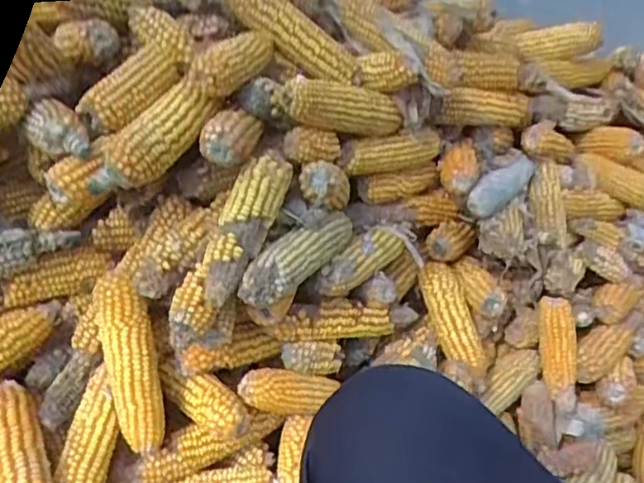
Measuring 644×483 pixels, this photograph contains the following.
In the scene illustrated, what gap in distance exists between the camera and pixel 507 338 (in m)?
0.896

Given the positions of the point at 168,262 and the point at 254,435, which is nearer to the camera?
the point at 168,262

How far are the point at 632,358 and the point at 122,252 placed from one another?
74.1 cm

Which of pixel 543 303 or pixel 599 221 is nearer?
pixel 543 303

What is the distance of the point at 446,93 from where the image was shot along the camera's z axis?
719mm

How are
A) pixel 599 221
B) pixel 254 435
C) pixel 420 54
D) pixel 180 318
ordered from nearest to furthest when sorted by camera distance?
pixel 180 318 → pixel 420 54 → pixel 254 435 → pixel 599 221

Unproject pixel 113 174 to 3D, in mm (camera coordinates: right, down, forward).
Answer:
(-179, -57, 562)

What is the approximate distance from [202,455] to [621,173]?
691mm

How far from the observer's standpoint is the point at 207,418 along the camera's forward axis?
66.6 centimetres

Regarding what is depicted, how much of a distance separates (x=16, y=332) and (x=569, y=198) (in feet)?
2.367

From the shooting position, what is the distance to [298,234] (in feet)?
2.163

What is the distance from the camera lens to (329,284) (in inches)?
27.70

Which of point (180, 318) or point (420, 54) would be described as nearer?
point (180, 318)

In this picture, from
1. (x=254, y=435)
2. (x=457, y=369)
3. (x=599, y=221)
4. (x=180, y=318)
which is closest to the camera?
(x=180, y=318)

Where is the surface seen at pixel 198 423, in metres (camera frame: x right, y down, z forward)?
(-0.127, 0.189, 0.678)

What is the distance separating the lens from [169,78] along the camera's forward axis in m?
0.624

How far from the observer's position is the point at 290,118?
647 mm

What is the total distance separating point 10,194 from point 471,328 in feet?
1.816

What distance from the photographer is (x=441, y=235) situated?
34.03 inches

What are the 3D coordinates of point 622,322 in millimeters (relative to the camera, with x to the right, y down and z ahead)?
(434, 118, 949)

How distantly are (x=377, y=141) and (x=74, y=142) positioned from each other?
1.040ft

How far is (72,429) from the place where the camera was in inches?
24.98

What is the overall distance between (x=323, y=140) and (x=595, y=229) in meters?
0.490
